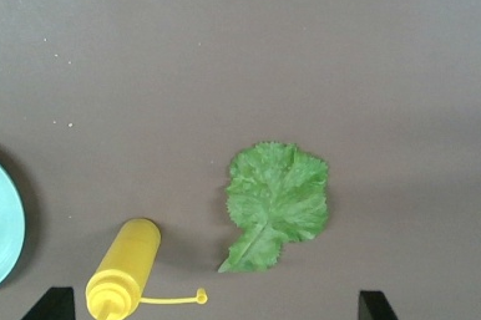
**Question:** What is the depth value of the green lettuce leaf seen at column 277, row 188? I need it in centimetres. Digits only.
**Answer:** 53.6

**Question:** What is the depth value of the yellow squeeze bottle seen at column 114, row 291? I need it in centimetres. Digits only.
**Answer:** 40.6

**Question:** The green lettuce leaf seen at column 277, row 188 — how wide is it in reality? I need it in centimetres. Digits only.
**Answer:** 11.1

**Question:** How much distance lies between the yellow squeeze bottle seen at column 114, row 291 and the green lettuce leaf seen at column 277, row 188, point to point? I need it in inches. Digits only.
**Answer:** 8.1

